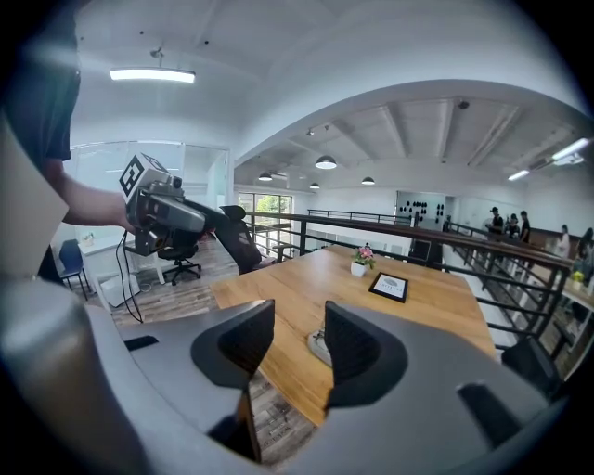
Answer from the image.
Depth estimate for the case at (x=318, y=348), please. [m] 0.266 m.
Please tell me the depth of the point at (x=195, y=305) as seen from the camera. [m] Estimated at 1.316 m.
How much farther than the point at (x=338, y=307) is the point at (x=345, y=165) from the camera (m)? Something like 5.513 m.
